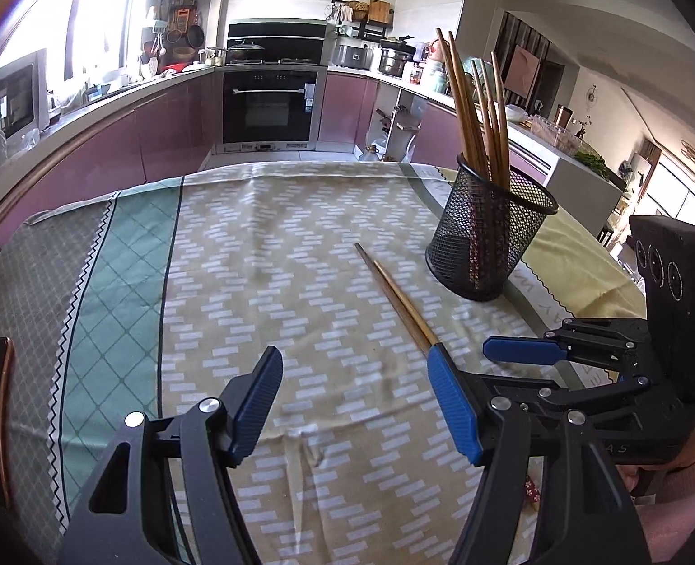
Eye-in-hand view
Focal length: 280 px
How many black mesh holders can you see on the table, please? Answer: There is one black mesh holder on the table.
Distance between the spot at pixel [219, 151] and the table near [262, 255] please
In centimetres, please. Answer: The estimated distance from the table near [262, 255] to the spot at pixel [219, 151] is 233.3 centimeters.
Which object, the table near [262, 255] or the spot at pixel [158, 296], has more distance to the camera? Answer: Between the table near [262, 255] and the spot at pixel [158, 296], the one lying at greater depth is the table near [262, 255].
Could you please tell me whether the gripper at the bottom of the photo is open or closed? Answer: The gripper is open, with a wide gap between its two fingers.
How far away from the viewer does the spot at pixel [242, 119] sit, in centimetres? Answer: The z-distance from the camera to the spot at pixel [242, 119] is 187.3 centimeters.
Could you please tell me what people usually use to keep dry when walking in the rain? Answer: An umbrella or a raincoat
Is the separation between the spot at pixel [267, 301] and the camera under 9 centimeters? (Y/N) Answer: N
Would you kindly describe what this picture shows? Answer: A kitchen with purple cabinets and an oven is seen behind a table with a patterned cloth, where black and blue grippers are near some chopsticks and a mesh holder.
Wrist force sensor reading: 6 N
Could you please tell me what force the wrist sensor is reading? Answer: 6 N
